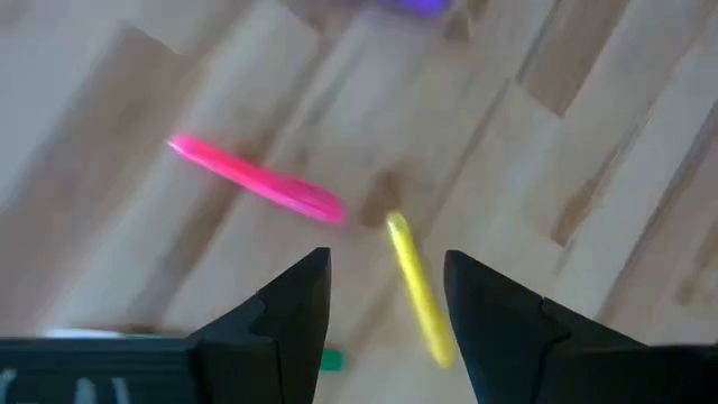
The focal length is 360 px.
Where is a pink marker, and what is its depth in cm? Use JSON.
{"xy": [283, 189], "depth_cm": 17.9}
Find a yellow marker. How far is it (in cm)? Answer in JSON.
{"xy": [432, 320], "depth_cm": 19.5}
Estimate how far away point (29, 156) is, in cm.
16.4
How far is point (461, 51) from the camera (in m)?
0.199
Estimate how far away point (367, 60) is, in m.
0.189
